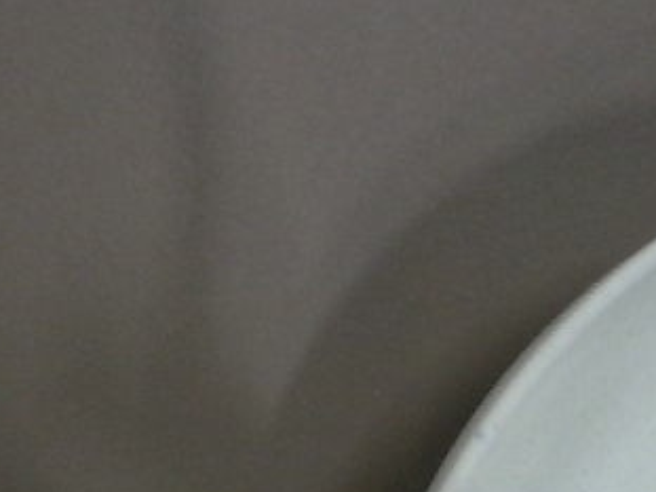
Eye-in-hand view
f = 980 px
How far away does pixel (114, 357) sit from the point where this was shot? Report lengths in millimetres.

157mm.

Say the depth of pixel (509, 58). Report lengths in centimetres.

17.7cm.

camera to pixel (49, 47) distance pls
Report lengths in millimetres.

153mm.

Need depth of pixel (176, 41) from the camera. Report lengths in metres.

0.159m.

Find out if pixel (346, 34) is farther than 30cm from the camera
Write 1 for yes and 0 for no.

0

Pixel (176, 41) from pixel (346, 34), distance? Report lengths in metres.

0.029m.

